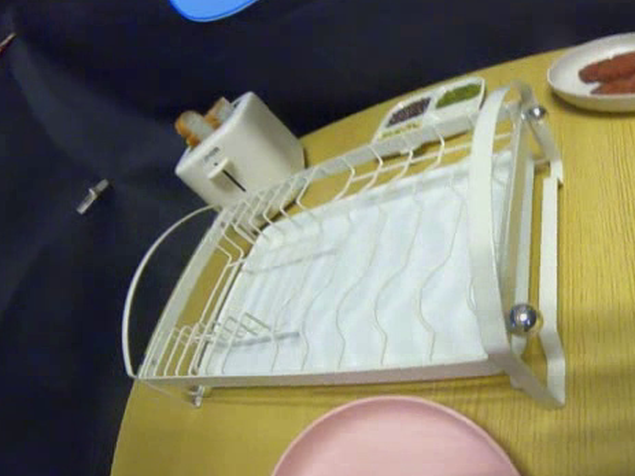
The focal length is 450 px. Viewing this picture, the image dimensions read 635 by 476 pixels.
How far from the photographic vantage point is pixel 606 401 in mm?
187

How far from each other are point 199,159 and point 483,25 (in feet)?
1.55

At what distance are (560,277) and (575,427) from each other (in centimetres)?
12.1

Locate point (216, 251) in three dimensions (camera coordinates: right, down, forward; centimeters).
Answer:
(-16.0, 1.7, 68.8)

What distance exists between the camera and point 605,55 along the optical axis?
43.6 cm

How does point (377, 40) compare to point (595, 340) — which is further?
point (377, 40)

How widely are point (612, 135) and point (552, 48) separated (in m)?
0.36

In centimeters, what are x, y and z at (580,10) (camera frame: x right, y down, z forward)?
(33.5, -43.2, 53.7)

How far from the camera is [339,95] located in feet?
2.68

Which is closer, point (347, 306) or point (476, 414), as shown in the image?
point (476, 414)

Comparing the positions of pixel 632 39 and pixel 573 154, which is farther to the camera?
pixel 632 39

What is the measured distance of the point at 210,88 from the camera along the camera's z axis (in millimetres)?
879

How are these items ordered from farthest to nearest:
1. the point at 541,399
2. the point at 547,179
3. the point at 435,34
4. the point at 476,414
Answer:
the point at 435,34 → the point at 547,179 → the point at 476,414 → the point at 541,399

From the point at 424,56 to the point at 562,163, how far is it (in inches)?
17.63

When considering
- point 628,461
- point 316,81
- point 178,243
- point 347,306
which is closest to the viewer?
point 628,461

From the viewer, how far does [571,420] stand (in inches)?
7.63

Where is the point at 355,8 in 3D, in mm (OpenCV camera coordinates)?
(6, -435, 673)

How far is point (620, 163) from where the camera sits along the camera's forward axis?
311 millimetres

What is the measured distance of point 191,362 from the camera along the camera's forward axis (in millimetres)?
503

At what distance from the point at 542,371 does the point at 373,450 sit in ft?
0.41

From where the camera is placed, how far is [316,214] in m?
0.52

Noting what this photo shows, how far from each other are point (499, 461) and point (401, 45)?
71.7 centimetres

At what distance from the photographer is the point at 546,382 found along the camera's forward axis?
212mm
